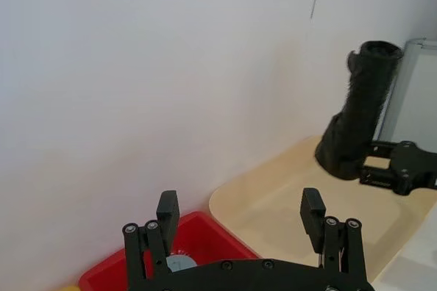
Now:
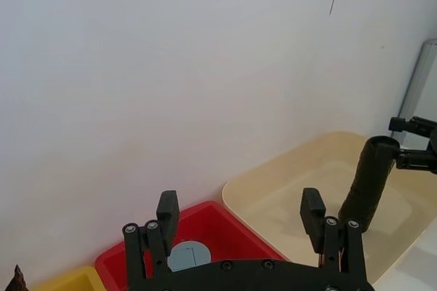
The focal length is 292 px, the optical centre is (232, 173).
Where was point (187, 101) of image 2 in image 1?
[169, 113]
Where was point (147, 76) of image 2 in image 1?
[124, 90]
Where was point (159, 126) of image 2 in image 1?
[140, 140]
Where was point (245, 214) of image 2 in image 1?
[234, 223]
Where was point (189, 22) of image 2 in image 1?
[166, 33]
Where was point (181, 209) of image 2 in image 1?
hidden
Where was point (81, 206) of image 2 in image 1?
[61, 225]
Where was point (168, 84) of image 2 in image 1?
[147, 97]
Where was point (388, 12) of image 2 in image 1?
[370, 14]
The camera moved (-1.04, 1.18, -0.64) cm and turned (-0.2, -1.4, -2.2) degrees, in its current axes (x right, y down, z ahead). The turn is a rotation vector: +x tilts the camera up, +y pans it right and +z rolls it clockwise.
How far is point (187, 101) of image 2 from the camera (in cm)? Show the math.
In image 1: (169, 113)
Lens distortion: small
Corrected for the turn = (169, 113) rotated by (0.2, 1.4, 2.2) degrees = (179, 110)
Shift in y = 110 - 101 = 9 px, too small to triangulate
Depth ≈ 35.5 cm
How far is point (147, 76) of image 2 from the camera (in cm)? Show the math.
In image 1: (124, 90)
Lens distortion: small
Corrected for the turn = (124, 90) rotated by (0.2, 1.4, 2.2) degrees = (135, 86)
Shift in x = 135 - 147 = -12 px
Pixels from centre = 135 - 232 = -97 px
Depth = (focal length · move right - pixels from centre · move ahead) / shift = (292 · (-1.04) - (-97) · (-0.64)) / (-12) = (-303.68 - 62.08) / (-12) = -365.76 / (-12) = 30.5 cm
